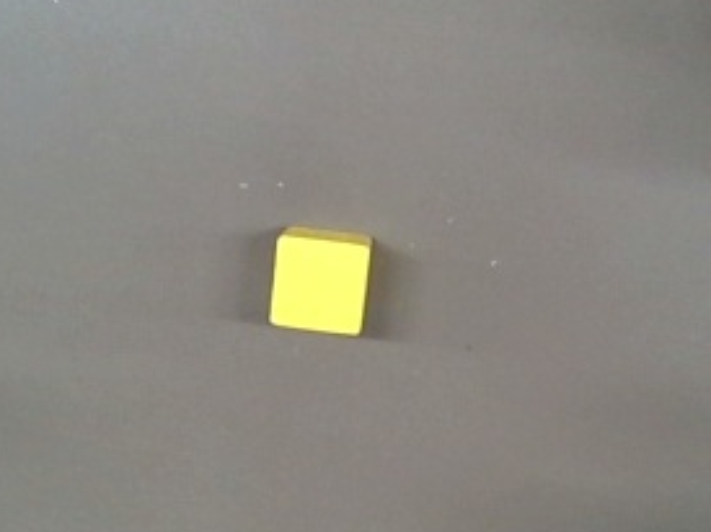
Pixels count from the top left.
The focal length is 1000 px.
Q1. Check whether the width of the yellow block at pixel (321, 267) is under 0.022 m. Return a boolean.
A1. false

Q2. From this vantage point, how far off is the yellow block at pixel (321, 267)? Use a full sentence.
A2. In this image, the depth of the yellow block at pixel (321, 267) is roughly 53.9 cm.

